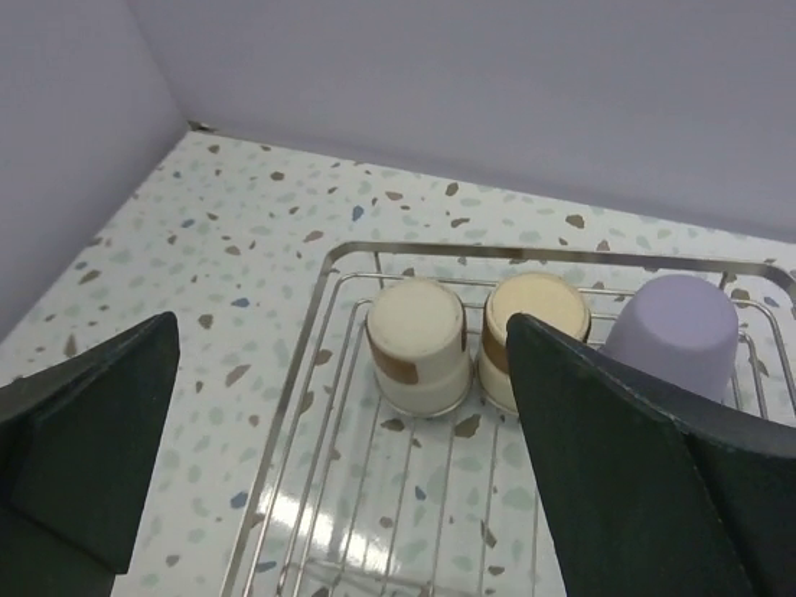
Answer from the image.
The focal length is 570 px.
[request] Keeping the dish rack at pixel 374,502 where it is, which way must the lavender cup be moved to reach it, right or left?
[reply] left
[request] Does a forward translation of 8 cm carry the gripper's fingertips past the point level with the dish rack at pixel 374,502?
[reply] yes
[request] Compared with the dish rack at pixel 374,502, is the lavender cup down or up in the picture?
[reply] up
